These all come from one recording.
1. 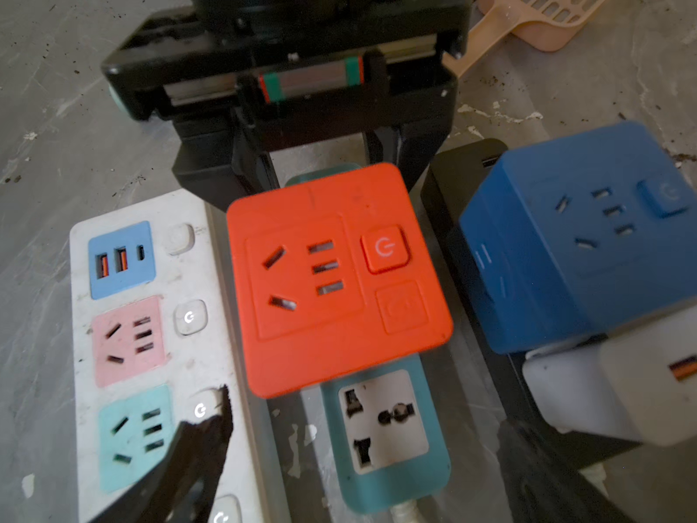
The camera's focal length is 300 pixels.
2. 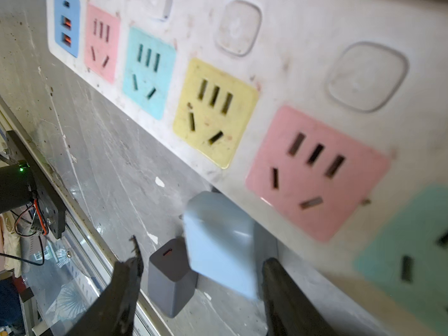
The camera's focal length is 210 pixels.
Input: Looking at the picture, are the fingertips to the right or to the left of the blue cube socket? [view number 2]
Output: right
